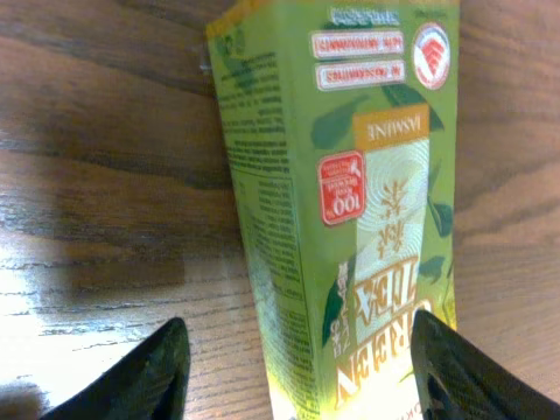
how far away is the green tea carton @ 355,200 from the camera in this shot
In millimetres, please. 85 millimetres.
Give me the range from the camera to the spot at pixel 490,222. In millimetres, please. 173 millimetres.
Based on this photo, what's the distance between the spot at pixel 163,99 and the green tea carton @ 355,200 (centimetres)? 5.8 centimetres.
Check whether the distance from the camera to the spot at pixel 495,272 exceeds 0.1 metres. Yes.
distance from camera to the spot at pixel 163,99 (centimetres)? 10.3 centimetres.
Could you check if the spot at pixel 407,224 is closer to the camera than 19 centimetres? Yes.
